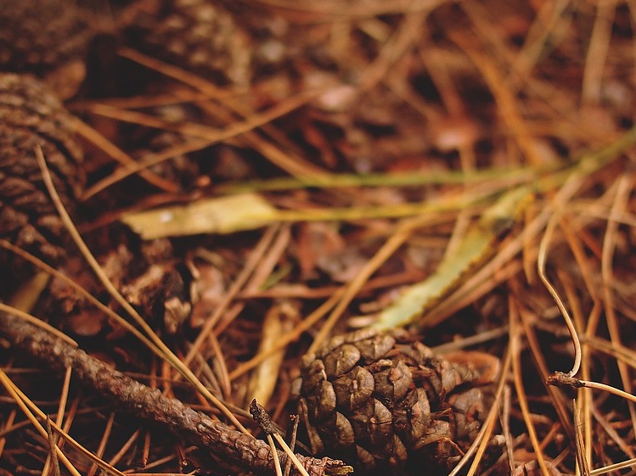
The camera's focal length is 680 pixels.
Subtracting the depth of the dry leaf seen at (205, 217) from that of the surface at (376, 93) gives 4.3 centimetres.
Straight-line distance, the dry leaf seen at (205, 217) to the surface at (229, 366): 4.2 centimetres.
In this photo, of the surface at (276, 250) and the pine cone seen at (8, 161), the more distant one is the surface at (276, 250).
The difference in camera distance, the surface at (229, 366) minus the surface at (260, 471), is 2.6 centimetres.
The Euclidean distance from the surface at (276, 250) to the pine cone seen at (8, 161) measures 6.8 centimetres.
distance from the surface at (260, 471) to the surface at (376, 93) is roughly 13.7 centimetres
